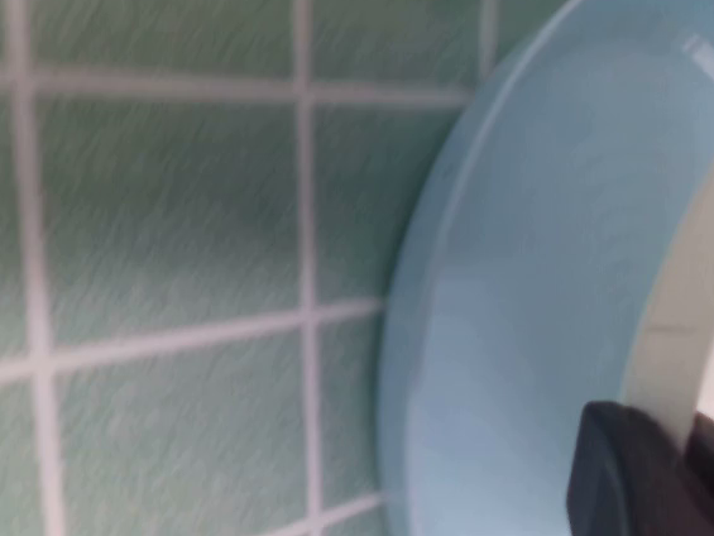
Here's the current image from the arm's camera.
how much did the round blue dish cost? can't tell from a photo
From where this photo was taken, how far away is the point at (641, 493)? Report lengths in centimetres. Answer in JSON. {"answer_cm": 8.6}
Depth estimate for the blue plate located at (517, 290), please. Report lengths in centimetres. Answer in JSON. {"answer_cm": 18.9}
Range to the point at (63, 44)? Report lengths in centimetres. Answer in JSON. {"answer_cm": 12.9}
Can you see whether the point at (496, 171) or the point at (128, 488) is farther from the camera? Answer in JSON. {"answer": "point at (496, 171)"}
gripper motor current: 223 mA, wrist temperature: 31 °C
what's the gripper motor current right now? the gripper motor current is 223 mA.
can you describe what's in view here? a light blue, round dish with a raised rim sits on a green tiled surface with pale pinkish grout lines. at the right edge there's a pale curved piece and some dark parts, probably the gripper. the picture is quite close up and blurry.
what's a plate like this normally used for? serving or holding food
